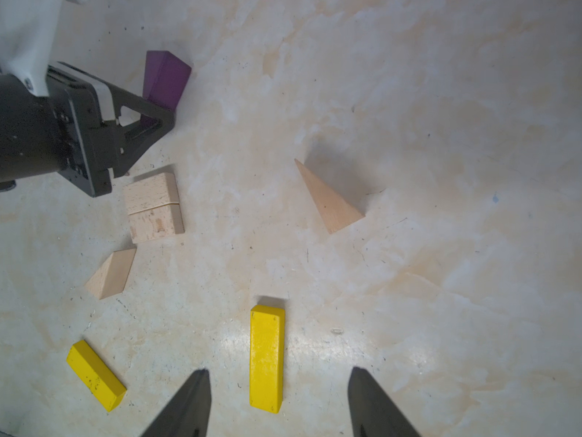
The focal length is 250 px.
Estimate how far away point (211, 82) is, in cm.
23.1
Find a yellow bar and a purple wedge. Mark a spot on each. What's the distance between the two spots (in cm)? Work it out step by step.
Yellow bar: at (266, 359), depth ~ 22.5 cm
Purple wedge: at (166, 82), depth ~ 22.7 cm
Offset in the image plane ~ 25.3 cm
Depth offset = 22.7 - 22.5 = 0.2 cm
Total distance = sqrt(offset in the image plane**2 + depth offset**2) = sqrt(25.3**2 + 0.2**2) = 25.3 cm
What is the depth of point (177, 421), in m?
0.065
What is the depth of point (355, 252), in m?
0.203
